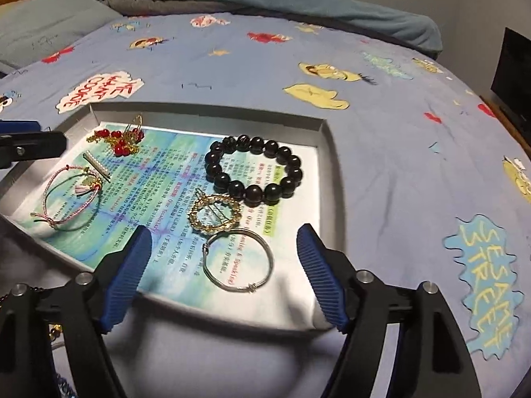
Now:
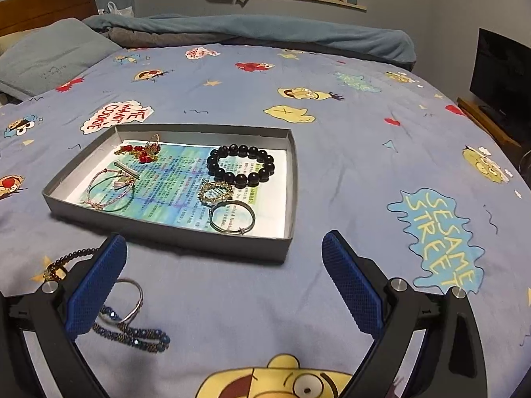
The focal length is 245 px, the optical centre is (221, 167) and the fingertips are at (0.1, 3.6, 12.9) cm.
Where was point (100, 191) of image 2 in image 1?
[60, 197]
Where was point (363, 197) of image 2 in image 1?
[417, 226]
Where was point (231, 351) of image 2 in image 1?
out of view
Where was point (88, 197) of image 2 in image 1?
[44, 205]
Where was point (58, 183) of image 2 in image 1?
[10, 184]
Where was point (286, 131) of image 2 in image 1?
[319, 121]
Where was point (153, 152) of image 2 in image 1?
[134, 140]
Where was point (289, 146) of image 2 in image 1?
[324, 143]
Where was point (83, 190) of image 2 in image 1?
[40, 194]
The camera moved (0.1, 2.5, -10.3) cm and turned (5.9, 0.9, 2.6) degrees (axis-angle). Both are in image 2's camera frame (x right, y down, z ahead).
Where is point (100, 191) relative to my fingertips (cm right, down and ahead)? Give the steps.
Same point in image 1: (60, 197)
Lens distortion: too large to triangulate
Depth by eye ≈ 29.7 cm
Right of the camera ≈ -16.1 cm
Down from the camera ≈ 3.2 cm
From the fingertips = (right, down, depth) - fingertips = (-16.1, 3.2, 29.7) - (0.1, 3.6, 12.9) = (-16.2, -0.4, 16.8) cm
If I closed now, would that point be between the fingertips? no
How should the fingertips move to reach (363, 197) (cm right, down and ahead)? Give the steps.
Same point in image 1: (417, 226)
Lens distortion: too large to triangulate
Depth by eye ≈ 25.8 cm
Right of the camera ≈ 17.0 cm
Down from the camera ≈ 3.6 cm
From the fingertips = (right, down, depth) - fingertips = (17.0, 3.6, 25.8) - (0.1, 3.6, 12.9) = (16.9, 0.0, 12.9) cm
If I closed now, would that point be between the fingertips? no
